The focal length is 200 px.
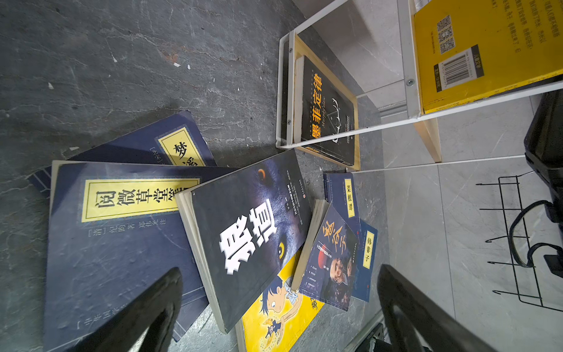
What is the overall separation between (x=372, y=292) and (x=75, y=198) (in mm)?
720

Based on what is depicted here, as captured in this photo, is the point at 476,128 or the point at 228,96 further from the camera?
the point at 476,128

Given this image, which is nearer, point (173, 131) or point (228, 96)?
point (173, 131)

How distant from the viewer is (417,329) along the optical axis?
0.066 meters

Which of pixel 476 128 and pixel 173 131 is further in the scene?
pixel 476 128

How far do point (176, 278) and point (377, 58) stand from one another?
726 millimetres

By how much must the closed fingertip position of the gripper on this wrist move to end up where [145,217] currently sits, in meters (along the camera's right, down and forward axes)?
(-0.120, -0.009, 0.081)

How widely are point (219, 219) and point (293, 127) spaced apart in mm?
186

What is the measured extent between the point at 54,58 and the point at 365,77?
2.460ft

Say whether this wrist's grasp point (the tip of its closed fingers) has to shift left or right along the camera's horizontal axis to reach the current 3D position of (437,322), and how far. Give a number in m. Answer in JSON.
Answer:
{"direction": "right", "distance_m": 0.048}

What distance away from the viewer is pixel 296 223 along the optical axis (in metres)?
0.325

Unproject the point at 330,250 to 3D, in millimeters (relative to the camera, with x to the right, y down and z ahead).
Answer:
(96, 151, 383)

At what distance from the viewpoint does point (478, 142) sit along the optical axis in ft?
2.305

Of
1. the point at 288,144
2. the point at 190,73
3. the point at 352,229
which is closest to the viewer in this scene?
the point at 190,73

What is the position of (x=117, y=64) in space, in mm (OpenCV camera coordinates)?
(-157, -91, 188)

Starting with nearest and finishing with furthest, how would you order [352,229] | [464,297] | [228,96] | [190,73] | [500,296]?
[190,73] → [228,96] → [352,229] → [500,296] → [464,297]

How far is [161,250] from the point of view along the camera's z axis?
0.183m

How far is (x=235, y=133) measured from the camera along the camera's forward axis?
0.929 ft

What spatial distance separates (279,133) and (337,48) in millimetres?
383

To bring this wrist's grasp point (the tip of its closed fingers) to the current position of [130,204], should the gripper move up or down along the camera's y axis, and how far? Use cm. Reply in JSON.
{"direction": "up", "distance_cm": 2.2}

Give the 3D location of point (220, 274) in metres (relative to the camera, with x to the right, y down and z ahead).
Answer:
(-0.061, 0.100, 0.197)

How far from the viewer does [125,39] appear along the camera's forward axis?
7.68 inches

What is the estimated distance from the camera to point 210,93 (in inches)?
10.19

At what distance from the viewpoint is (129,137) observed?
18.1 cm

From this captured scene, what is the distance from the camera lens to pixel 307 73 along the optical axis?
13.42 inches

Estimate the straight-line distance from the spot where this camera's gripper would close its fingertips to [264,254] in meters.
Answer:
0.170

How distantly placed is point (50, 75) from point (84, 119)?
0.036m
